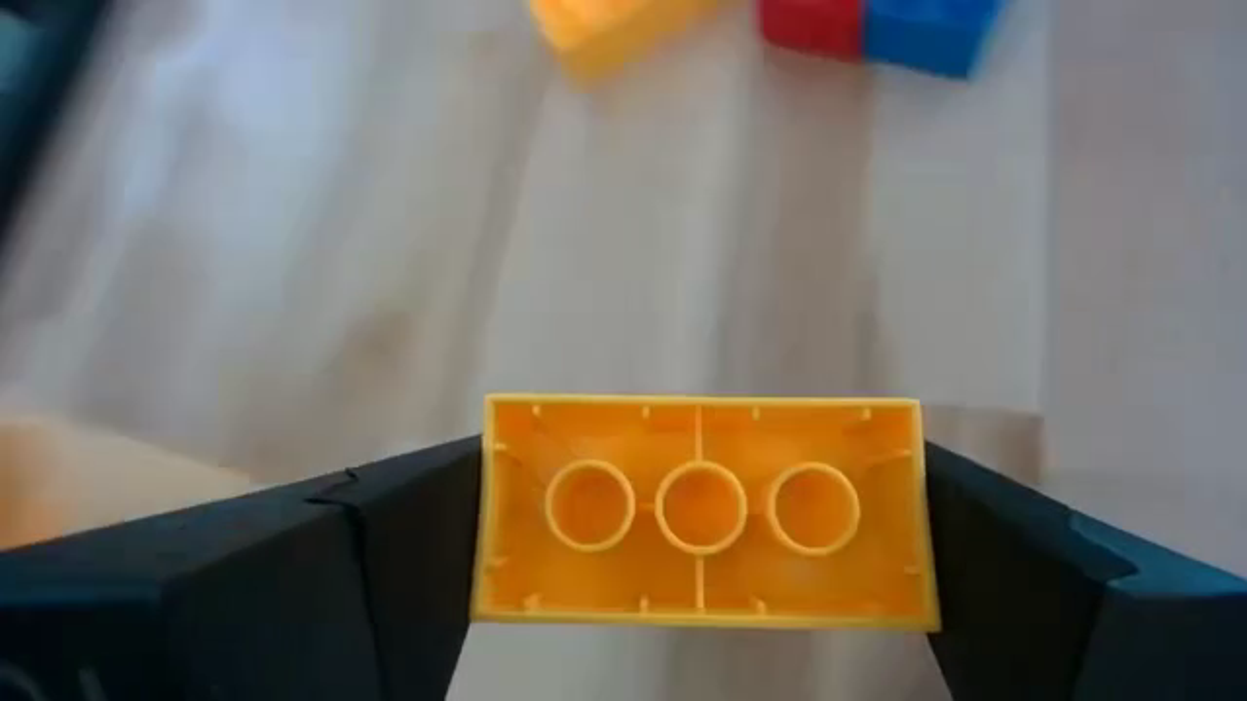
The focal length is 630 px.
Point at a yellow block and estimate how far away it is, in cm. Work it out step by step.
Pixel: (686, 509)
Edges: (481, 508), (925, 515)
Apparent span = sqrt((925 - 481)^2 + (515 - 508)^2) = 444 px
True span: about 6.4 cm
Distance from the camera = focal length * true span / apparent span = 630 * 6.4 / 444 = 9.1 cm
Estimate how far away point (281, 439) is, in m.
0.206
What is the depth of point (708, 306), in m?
0.177
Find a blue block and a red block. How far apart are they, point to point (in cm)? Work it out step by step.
Blue block: at (924, 32), depth: about 16.7 cm
Red block: at (811, 37), depth: about 18.5 cm
Difference in the image plane: about 2.6 cm
Depth difference = 18.5 - 16.7 = 1.8 cm
Total distance = sqrt(difference in the image plane^2 + depth difference^2) = sqrt(2.6^2 + 1.8^2) = 3.2 cm
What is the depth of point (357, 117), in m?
0.239
